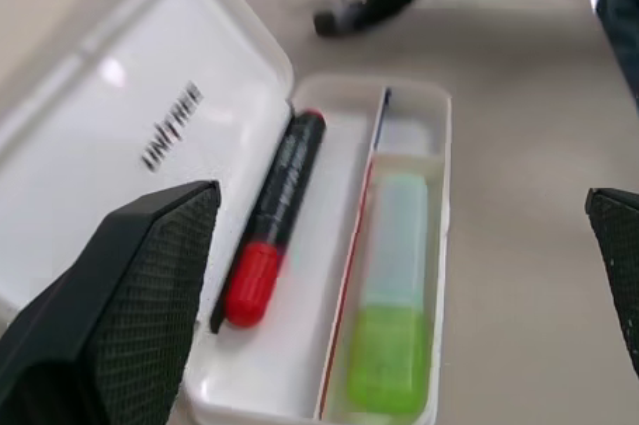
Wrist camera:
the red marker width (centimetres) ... 1.7
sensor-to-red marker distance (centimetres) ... 23.5
